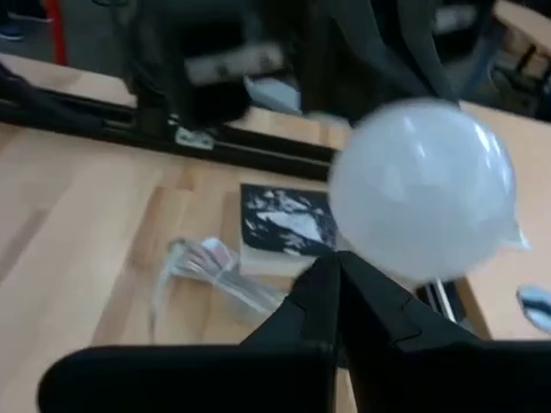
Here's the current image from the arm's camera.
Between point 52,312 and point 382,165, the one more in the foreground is point 382,165.
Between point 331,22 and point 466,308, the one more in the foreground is point 331,22.
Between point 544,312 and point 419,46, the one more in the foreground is point 419,46.
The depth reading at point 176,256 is 0.41 meters.
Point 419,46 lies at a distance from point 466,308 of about 0.40 meters.
